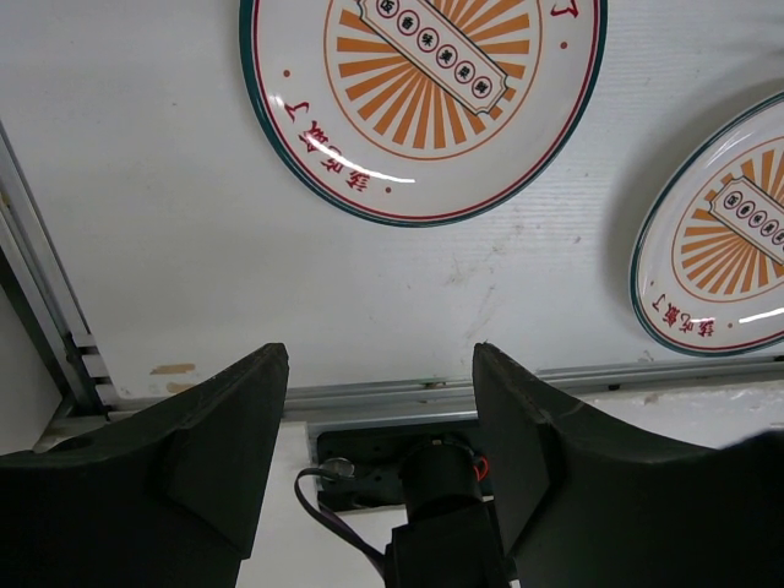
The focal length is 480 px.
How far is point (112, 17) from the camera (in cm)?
22.5
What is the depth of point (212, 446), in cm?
8.9
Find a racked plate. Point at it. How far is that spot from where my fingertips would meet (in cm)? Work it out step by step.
Where the fingertips would meet: pixel (376, 353), depth: about 14.9 cm
Racked plate: pixel (414, 110), depth: about 26.0 cm
Forward = object depth - fingertip depth = 26.0 - 14.9 = 11.1 cm
Right of the fingertips: about 1.6 cm
Down from the fingertips: about -12.0 cm
Total distance = sqrt(forward^2 + right^2 + down^2) = sqrt(11.1^2 + 1.6^2 + (-12.0)^2) = 16.4 cm
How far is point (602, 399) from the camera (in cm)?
40.6
